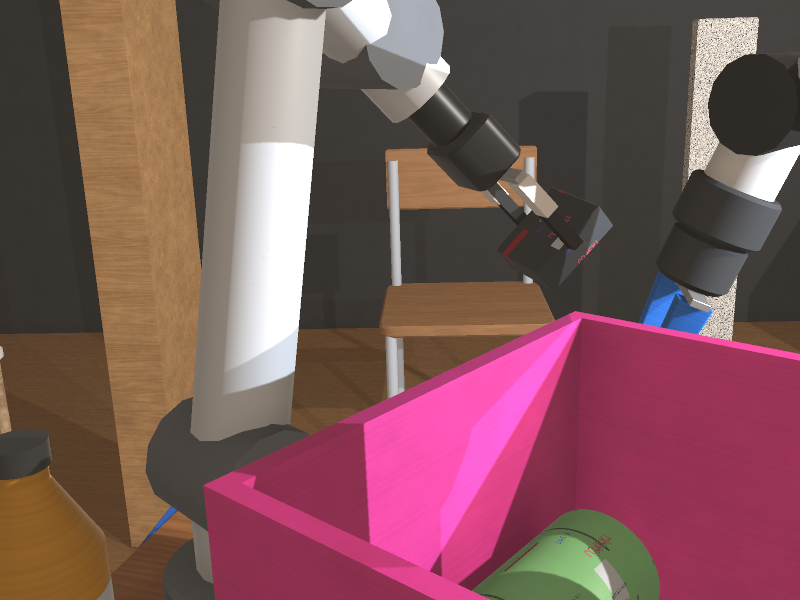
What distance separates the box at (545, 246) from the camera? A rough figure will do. The depth is 0.79 meters.
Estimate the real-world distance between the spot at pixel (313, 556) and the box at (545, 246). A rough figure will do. About 0.53 meters.
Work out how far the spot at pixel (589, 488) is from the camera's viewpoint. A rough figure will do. Estimated at 0.57 meters.
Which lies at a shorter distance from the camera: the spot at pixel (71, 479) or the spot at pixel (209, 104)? Closer: the spot at pixel (71, 479)
